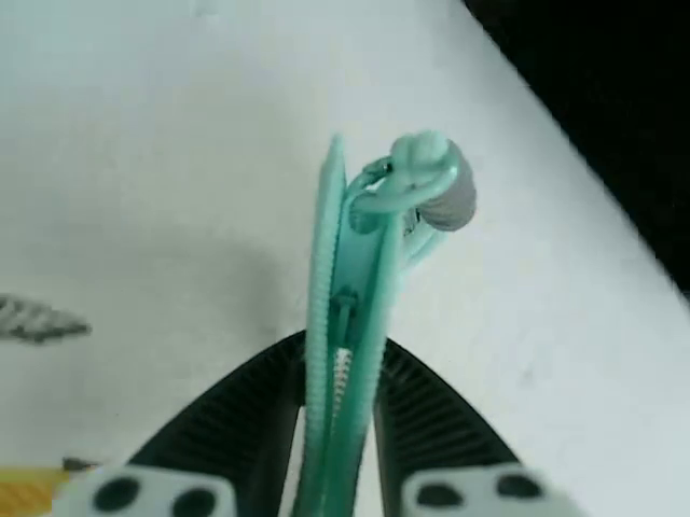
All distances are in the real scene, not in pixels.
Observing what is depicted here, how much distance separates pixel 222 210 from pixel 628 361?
348 millimetres

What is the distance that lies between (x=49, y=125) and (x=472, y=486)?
349mm

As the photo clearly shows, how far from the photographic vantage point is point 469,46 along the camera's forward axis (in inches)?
16.46

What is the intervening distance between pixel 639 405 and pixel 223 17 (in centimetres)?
45.3

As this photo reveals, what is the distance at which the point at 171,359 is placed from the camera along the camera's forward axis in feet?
1.015

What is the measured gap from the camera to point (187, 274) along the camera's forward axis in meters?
0.322

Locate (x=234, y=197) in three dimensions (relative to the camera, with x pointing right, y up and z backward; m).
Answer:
(-0.086, 0.043, -0.341)

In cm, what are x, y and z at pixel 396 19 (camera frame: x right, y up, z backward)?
(3.3, 19.8, -40.4)

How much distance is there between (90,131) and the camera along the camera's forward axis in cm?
32.4

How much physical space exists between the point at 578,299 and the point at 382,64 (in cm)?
25.2

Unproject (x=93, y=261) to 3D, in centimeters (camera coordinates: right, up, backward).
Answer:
(-16.6, -0.2, -30.8)

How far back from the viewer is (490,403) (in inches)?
14.42

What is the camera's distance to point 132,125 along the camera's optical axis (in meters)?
0.332

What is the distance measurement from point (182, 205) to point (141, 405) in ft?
0.430

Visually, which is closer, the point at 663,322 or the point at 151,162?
the point at 151,162

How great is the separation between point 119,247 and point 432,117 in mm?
254

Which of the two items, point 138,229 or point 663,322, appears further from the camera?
point 663,322

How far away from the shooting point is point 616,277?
1.373 ft

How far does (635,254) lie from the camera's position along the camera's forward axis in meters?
0.428

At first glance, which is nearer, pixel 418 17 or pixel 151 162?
pixel 151 162

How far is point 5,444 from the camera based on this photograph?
0.903 feet
